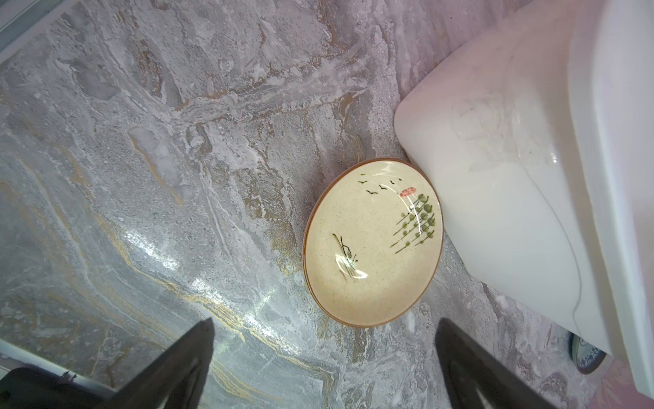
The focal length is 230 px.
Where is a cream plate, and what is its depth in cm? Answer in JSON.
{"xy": [371, 254], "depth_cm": 28.0}
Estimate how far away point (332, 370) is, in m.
0.29
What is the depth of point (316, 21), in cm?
22.9
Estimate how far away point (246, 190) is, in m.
0.23
